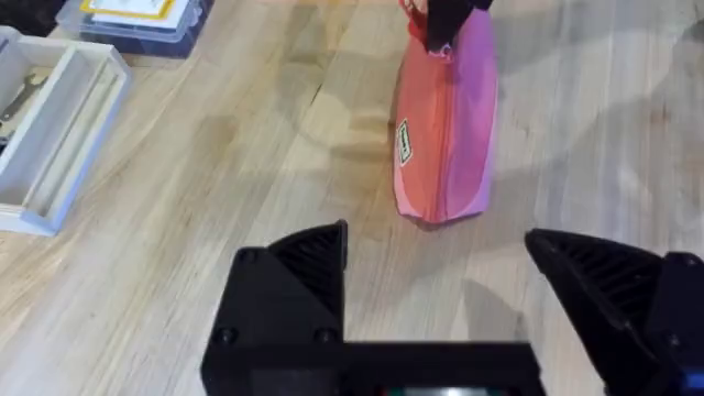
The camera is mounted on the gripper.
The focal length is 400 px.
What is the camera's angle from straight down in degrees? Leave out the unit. 26
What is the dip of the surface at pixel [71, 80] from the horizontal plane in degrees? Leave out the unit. 70
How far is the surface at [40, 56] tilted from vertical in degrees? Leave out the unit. 7
